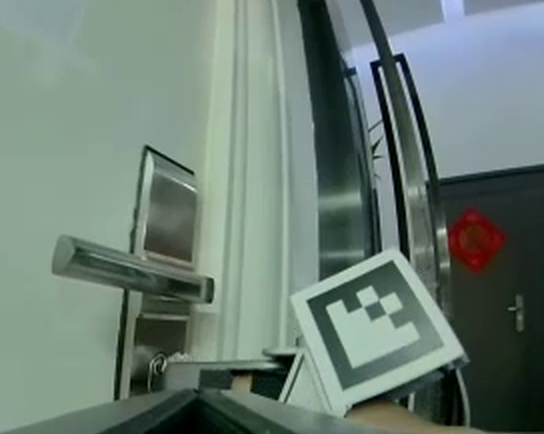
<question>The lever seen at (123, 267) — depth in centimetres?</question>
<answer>Approx. 15.4 cm</answer>
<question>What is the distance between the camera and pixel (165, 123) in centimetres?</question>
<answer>Approx. 29.7 cm</answer>
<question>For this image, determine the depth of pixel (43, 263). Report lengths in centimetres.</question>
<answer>Approx. 16.3 cm</answer>
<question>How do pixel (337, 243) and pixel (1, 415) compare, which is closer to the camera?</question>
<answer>Pixel (1, 415)</answer>
